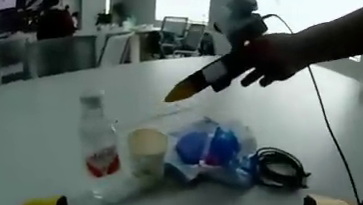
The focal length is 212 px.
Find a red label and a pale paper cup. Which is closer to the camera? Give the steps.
Red label: at (104, 167), depth ~ 26.8 cm
Pale paper cup: at (147, 152), depth ~ 30.1 cm
Comparison: 26.8 < 30.1
Closer: red label
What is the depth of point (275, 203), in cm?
29.7
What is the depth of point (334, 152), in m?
0.41
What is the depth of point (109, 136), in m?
0.26
